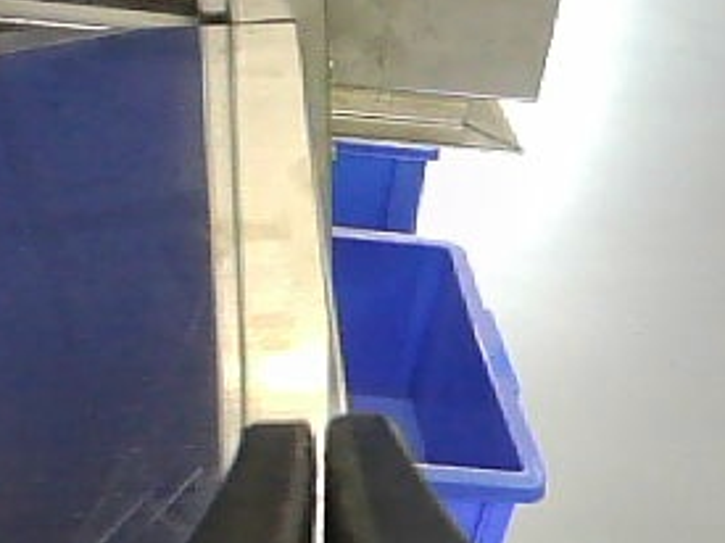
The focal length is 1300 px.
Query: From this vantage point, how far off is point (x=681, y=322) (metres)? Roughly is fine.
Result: roughly 1.82 m
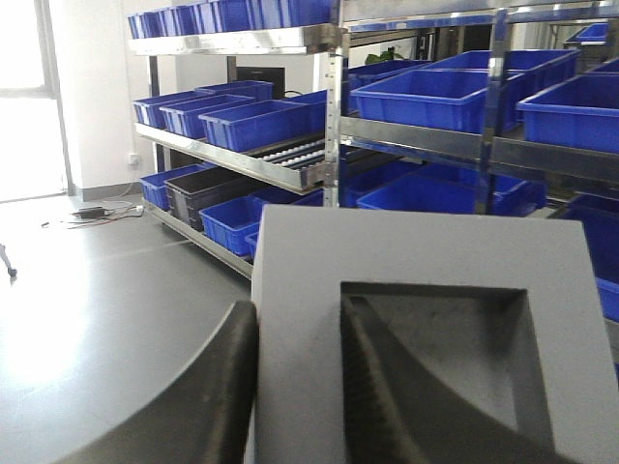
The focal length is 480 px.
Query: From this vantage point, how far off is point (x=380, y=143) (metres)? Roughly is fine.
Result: roughly 1.73 m
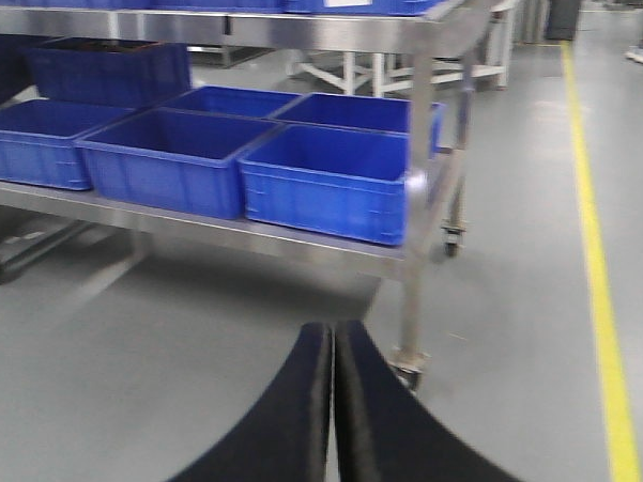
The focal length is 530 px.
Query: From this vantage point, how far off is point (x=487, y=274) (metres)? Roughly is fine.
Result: roughly 1.82 m
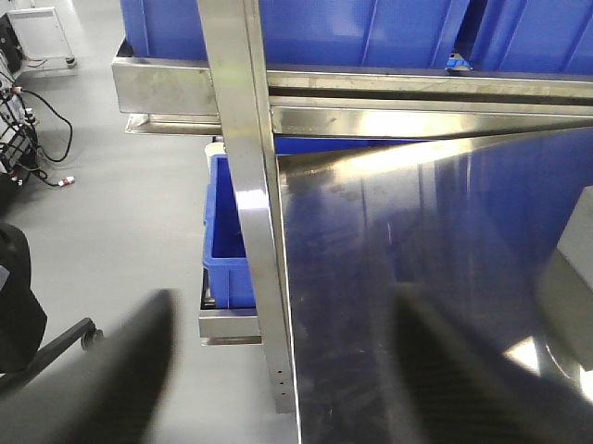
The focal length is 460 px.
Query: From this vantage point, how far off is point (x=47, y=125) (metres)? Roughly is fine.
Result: roughly 2.24 m
